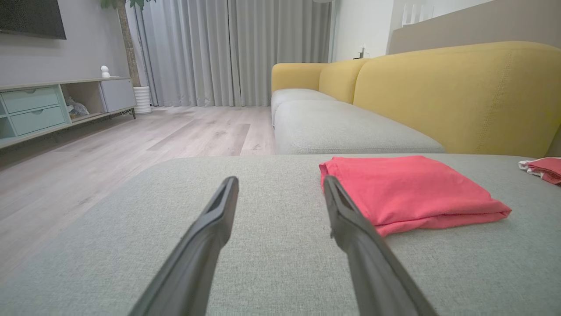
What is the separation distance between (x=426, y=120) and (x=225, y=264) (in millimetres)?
965

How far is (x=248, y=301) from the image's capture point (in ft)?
0.61

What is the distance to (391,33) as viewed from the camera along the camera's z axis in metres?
1.66

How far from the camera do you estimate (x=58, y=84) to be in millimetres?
1582

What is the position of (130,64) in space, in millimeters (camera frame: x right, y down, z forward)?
(-1962, -1346, 2731)

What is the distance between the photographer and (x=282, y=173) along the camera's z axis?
397mm

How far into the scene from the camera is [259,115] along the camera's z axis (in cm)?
287.6

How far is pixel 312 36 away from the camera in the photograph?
130.84 inches

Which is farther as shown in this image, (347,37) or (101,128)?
(347,37)

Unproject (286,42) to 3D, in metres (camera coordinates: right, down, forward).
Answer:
(0.096, -1.961, 3.336)

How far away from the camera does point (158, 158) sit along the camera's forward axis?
1.46 meters

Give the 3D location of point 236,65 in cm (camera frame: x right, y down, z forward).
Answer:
(-70.1, -164.2, 343.2)

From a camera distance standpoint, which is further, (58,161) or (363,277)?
(58,161)

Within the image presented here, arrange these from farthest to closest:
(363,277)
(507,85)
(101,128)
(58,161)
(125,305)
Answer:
(101,128) → (58,161) → (507,85) → (125,305) → (363,277)

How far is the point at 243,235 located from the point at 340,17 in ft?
11.13

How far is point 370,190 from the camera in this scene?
282mm

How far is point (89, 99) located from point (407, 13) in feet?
9.79

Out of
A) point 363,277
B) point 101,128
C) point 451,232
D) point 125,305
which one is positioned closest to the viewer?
point 363,277

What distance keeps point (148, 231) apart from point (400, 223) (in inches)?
11.99

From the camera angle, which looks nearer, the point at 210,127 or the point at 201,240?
the point at 201,240

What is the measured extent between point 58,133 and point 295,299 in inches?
115.76

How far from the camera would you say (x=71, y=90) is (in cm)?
204.2

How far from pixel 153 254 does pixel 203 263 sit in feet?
0.70
